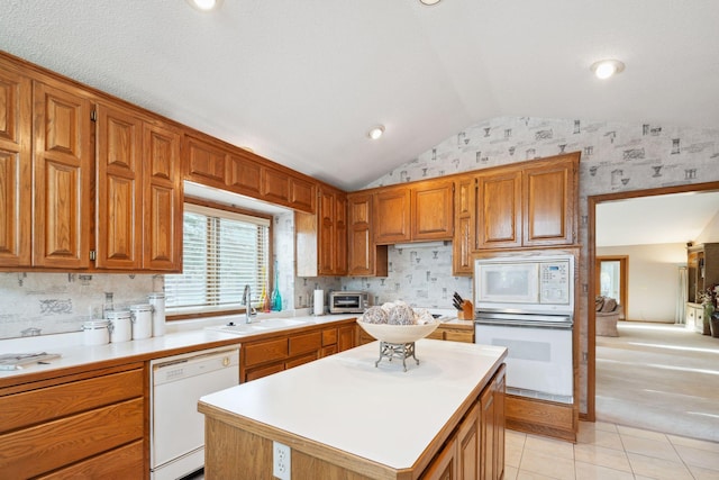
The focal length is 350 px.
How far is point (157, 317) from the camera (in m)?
2.54
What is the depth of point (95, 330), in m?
2.22
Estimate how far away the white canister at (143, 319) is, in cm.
242.0
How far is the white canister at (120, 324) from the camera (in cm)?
232.0
